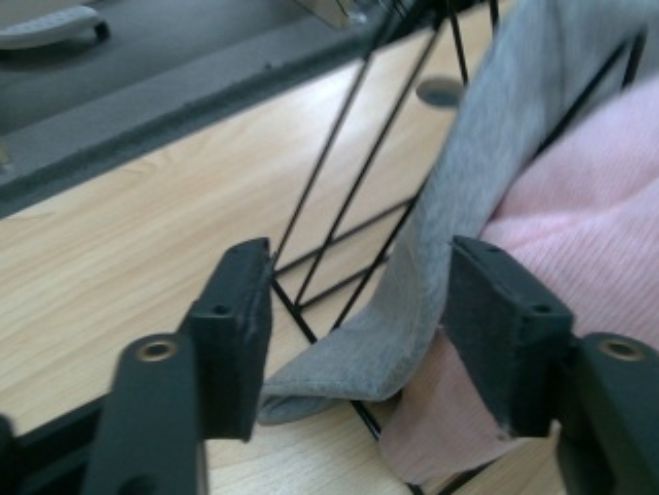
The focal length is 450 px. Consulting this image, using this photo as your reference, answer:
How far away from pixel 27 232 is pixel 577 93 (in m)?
0.346

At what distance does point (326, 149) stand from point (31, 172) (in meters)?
1.136

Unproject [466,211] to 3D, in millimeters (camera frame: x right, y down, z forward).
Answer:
(39, -10, 128)

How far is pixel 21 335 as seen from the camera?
0.880ft

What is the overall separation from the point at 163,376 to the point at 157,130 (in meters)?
1.316

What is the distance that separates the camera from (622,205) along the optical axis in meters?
0.108

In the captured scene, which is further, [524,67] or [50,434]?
[524,67]

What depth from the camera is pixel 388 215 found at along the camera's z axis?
323mm

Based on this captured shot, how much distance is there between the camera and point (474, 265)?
0.087m

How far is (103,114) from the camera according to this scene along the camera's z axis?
4.230 feet

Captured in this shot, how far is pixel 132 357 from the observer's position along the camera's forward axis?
6.8 centimetres

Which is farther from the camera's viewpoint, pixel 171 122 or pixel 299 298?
pixel 171 122

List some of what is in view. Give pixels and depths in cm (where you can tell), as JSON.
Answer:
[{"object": "grey cloth", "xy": [423, 267]}, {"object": "pink cloth", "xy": [639, 225], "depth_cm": 10.3}]

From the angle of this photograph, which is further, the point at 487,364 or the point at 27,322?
the point at 27,322

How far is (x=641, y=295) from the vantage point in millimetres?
103

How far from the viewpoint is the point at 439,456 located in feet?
0.602

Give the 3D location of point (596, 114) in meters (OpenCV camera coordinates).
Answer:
(0.073, -0.036, 0.124)

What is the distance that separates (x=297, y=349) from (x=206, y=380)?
0.193m
